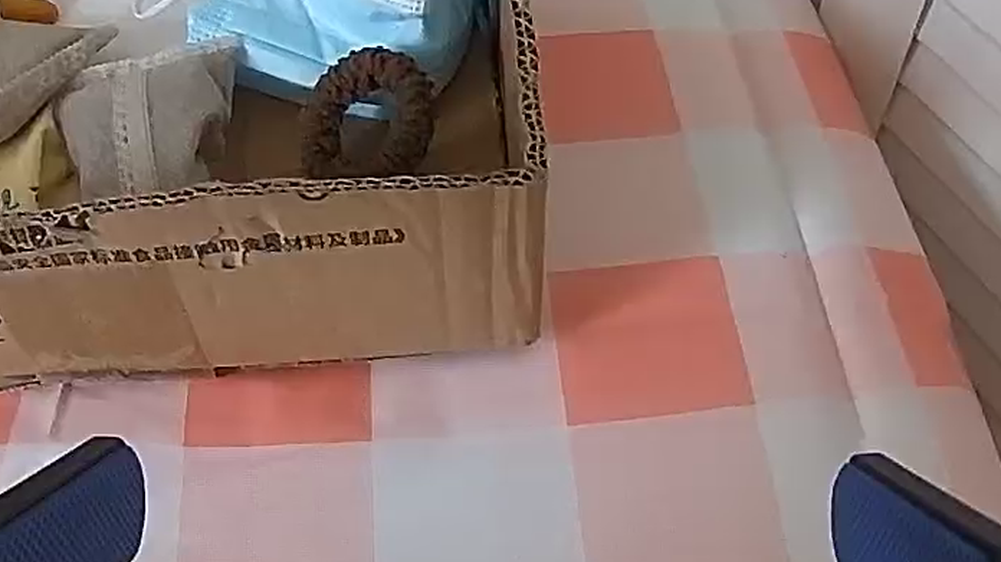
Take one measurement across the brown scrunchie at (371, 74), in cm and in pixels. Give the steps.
Real size ~ 4.0 cm
Opposite edges: (304, 113), (433, 113)
Apparent size = 433 - 304 = 129 px
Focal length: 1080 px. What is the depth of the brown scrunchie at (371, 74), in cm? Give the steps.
Depth = focal length * real size / apparent size = 1080 * 4.0 / 129 = 33.5 cm
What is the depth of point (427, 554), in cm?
28.0
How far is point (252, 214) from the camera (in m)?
0.259
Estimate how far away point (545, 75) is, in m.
0.399
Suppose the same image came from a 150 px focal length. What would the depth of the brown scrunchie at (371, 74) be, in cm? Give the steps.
Depth = focal length * real size / apparent size = 150 * 4.0 / 129 = 4.7 cm
